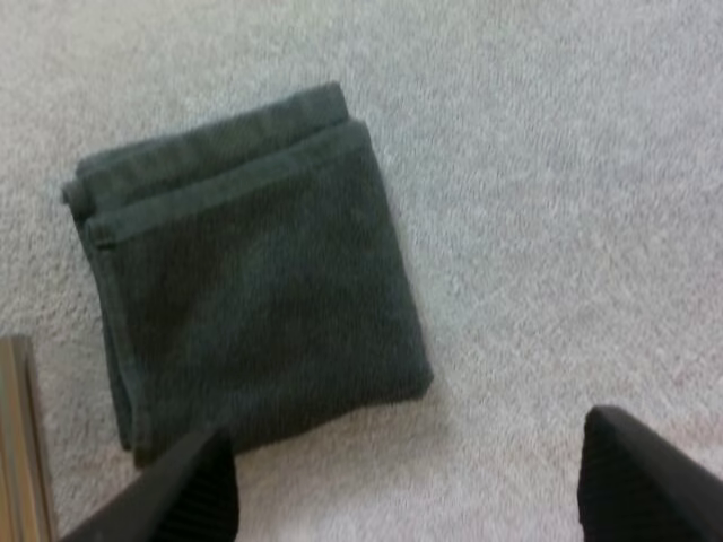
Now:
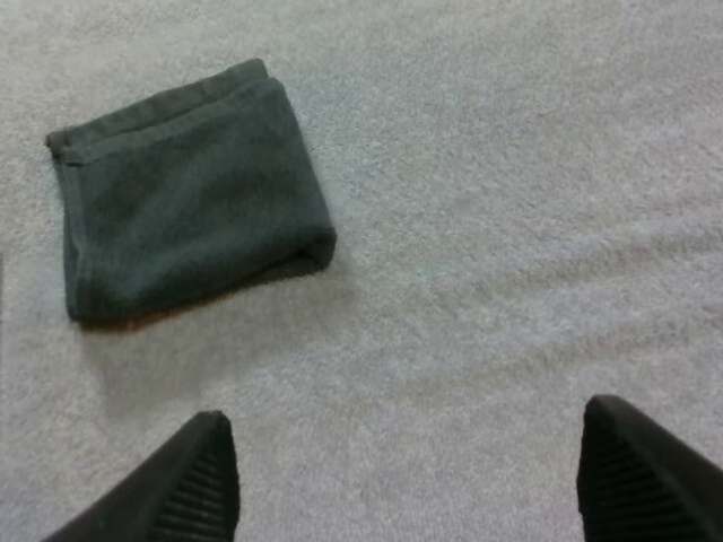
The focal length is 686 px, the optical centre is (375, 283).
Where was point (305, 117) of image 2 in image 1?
[391, 160]
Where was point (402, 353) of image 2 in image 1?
[500, 515]
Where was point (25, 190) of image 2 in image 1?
[43, 242]
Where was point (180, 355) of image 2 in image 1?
[251, 491]
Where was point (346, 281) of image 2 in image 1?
[438, 413]
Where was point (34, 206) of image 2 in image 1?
[58, 268]
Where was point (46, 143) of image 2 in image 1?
[63, 200]
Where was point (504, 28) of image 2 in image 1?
[671, 28]
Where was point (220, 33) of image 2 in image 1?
out of view
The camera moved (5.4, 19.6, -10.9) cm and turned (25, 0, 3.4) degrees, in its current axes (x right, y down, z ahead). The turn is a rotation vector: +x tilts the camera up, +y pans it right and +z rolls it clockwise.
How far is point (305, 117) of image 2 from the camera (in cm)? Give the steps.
In image 1: (391, 160)
Lens distortion: small
Corrected for the turn = (391, 160) rotated by (-25, 0, -3.4) degrees = (393, 464)
Shift in y = 464 - 117 = 347 px
Pixels from centre = 464 - 283 = 181 px
Depth = (focal length × move down - pixels from centre × move ahead) / shift = (686 × 19.6 - 181 × (-10.9)) / 347 = (13445.6 - (-1972.9)) / 347 = 15418.5 / 347 = 44.4 cm
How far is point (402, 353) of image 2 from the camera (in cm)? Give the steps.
In image 1: (500, 515)
Lens distortion: small
Corrected for the turn = (500, 515) rotated by (-25, 0, -3.4) degrees = (567, 926)
Shift in y = 926 - 353 = 573 px
Pixels from centre = 926 - 283 = 643 px
Depth = (focal length × move down - pixels from centre × move ahead) / shift = (686 × 19.6 - 643 × (-10.9)) / 573 = (13445.6 - (-7008.7)) / 573 = 20454.3 / 573 = 35.7 cm
